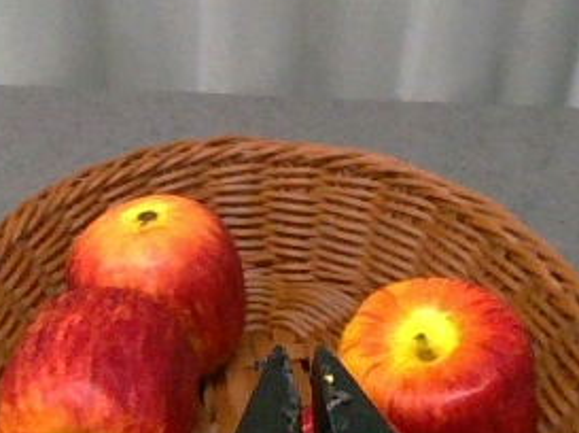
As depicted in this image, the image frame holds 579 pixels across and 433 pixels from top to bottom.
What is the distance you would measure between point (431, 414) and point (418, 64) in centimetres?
37.3

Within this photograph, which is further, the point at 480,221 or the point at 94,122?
the point at 94,122

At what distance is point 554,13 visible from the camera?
0.595 meters

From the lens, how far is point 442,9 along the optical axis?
56.7 cm

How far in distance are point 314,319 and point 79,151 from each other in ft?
0.702

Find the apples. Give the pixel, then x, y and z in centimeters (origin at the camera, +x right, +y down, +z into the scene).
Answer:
(440, 372), at (4.5, 4.7, 26.5)

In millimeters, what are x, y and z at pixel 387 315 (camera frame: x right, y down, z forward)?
(31, 32, 284)

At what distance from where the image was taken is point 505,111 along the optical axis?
60.3cm

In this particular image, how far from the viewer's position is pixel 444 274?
362 millimetres

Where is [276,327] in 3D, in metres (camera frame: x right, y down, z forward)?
(-0.006, 0.048, 0.369)

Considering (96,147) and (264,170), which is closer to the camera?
(264,170)

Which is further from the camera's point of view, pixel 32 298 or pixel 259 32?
pixel 259 32

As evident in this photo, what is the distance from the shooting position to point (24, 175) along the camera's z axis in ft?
1.593

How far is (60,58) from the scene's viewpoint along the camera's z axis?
1.942ft

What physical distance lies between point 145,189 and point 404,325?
5.79 inches

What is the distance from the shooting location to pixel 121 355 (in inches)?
10.09

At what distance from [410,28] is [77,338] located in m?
0.391

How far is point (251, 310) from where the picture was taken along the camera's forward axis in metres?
0.378
